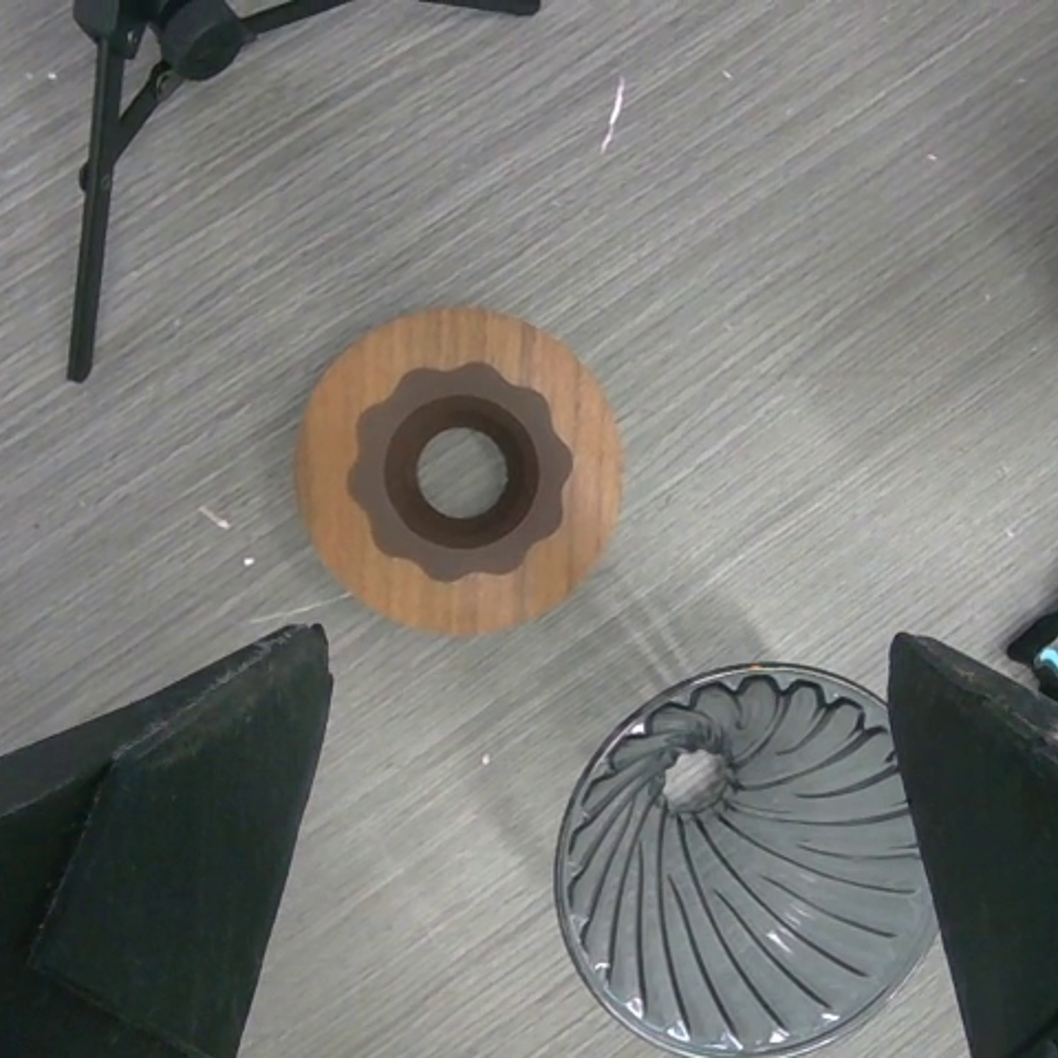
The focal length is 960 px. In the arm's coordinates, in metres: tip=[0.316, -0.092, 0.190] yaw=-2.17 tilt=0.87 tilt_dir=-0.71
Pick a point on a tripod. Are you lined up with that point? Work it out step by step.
Tripod: pixel (197, 60)
Spot straight below the gripper: (550, 588)
Error right in the picture ~ -0.095 m
Error up in the picture ~ 0.142 m
Picture right, in the arm's axes = (cos(yaw), sin(yaw)) = (cos(-2.17), sin(-2.17)) = (-0.564, -0.826)
Picture up, in the arm's axes = (-sin(yaw), cos(yaw)) = (0.826, -0.564)
Move = error right * picture right + error up * picture up = -0.095 * (-0.564, -0.826) + 0.142 * (0.826, -0.564) = (0.171, -0.002) m
Target = tip + move = (0.316, -0.092) + (0.171, -0.002) = (0.487, -0.094) m
Length of the move = sqrt(0.171**2 + (-0.002)**2) = 0.171 m
Lined up (within 0.02 m)? 0.171 >= 0.02, so no
